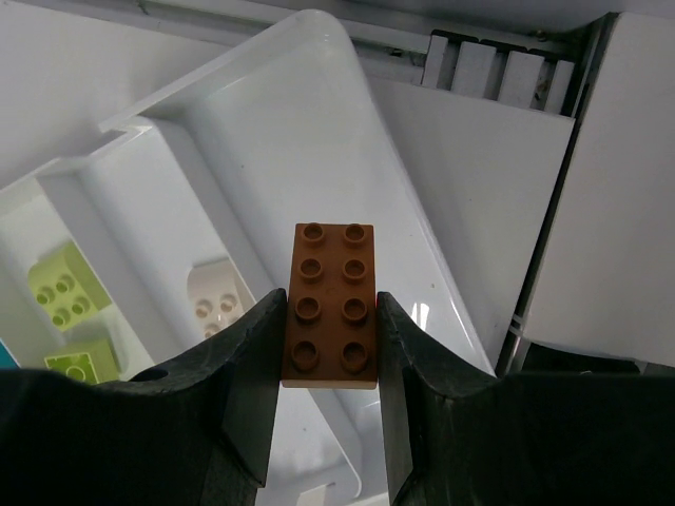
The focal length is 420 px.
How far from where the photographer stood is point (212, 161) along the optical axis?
9.78 inches

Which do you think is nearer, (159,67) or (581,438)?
(581,438)

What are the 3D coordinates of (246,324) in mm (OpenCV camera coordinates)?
(-26, 19, 110)

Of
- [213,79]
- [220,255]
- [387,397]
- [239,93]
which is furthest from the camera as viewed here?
[220,255]

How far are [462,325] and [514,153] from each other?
0.359ft

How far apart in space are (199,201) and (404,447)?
18.6 centimetres

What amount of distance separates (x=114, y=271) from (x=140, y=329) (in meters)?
0.039

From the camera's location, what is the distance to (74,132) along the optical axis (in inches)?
9.92

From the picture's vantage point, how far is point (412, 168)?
0.806 feet

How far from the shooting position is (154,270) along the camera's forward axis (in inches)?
10.50

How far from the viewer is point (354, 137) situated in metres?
0.240

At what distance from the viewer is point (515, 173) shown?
0.803 ft

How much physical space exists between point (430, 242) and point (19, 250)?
0.265 metres

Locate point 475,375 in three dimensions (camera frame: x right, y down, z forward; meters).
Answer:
(0.024, 0.023, 0.077)

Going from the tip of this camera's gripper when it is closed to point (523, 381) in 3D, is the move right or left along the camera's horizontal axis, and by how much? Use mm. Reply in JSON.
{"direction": "right", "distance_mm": 20}

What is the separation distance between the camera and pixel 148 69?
0.241 meters

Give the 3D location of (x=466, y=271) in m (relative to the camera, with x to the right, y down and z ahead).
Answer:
(0.075, 0.013, 0.258)

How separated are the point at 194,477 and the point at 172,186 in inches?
8.56

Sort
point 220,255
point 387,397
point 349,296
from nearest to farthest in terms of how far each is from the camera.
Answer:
point 387,397 < point 349,296 < point 220,255

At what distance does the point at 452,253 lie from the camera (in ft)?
0.838

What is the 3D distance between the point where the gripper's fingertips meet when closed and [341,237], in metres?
0.026

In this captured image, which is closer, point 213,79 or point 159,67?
point 213,79

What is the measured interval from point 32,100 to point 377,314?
10.15 inches

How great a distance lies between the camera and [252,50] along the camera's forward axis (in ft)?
0.669

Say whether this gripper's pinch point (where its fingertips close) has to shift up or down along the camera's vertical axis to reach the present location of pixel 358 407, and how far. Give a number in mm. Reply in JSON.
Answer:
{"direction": "down", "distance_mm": 87}

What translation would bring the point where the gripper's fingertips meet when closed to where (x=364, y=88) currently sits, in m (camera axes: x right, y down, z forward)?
(0.015, -0.099, 0.056)

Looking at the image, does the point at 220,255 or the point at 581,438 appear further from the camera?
the point at 220,255
